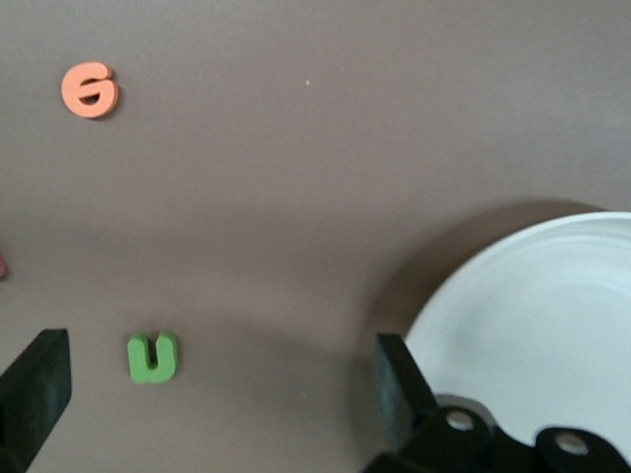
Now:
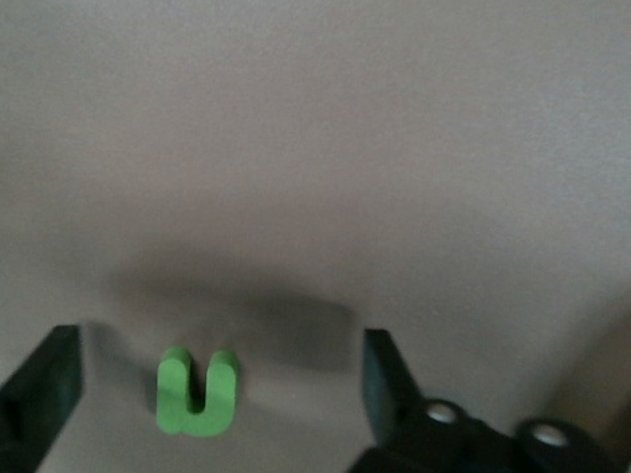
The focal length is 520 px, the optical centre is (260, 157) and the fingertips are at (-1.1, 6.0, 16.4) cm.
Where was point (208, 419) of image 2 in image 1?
[160, 372]
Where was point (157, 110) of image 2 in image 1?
[105, 198]
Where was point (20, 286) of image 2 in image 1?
[41, 311]
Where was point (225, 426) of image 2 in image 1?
[171, 375]
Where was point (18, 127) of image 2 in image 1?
[26, 219]
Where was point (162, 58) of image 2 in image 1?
[103, 169]
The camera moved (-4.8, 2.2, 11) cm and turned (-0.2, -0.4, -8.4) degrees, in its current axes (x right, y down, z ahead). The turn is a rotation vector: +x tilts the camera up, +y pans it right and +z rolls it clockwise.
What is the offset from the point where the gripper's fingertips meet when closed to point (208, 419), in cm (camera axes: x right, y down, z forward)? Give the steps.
In image 1: (160, 372)
Lens distortion: small
Corrected for the turn = (160, 372) rotated by (0.2, 0.4, 8.4) degrees = (134, 353)
Parallax in x = 134 − 208 = -74 px
Pixels from centre = 134 − 260 = -126 px
Depth = (focal length × move right − pixels from centre × move ahead) ÷ parallax = (520 × (-4.8) − (-126) × 11) ÷ (-74) = (-2496 − (-1386)) ÷ (-74) = -1110 ÷ (-74) = 15.0 cm
Right of the camera = (x − centre x) × depth ÷ focal length = (208 − 260) × 15.0 ÷ 520 = -1.5 cm
Down from the camera = (y − centre y) × depth ÷ focal length = (419 − 157) × 15.0 ÷ 520 = 7.6 cm
Offset = (right, down, depth) − fingertips = (-1.5, 7.6, 15.0) − (-1.1, 6.0, 16.4) = (-0.4, 1.6, -1.4) cm
Would closing now pinch that exact spot? maybe
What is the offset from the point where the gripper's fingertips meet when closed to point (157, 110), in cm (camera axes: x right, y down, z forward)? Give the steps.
In image 1: (105, 198)
Lens distortion: small
Corrected for the turn = (105, 198) rotated by (0.2, 0.4, 8.4) degrees = (105, 173)
Parallax in y = 173 − 110 = 63 px
Pixels from centre = 173 − 157 = 16 px
Depth = (focal length × move down − pixels from centre × move ahead) ÷ parallax = (520 × 2.2 − 16 × 11) ÷ 63 = (1144 − 176) ÷ 63 = 968 ÷ 63 = 15.4 cm
Right of the camera = (x − centre x) × depth ÷ focal length = (157 − 260) × 15.4 ÷ 520 = -3.1 cm
Down from the camera = (y − centre y) × depth ÷ focal length = (110 − 157) × 15.4 ÷ 520 = -1.4 cm
Offset = (right, down, depth) − fingertips = (-3.1, -1.4, 15.4) − (-1.1, 6.0, 16.4) = (-2.0, -7.4, -1.0) cm
Would closing now pinch that exact spot? no
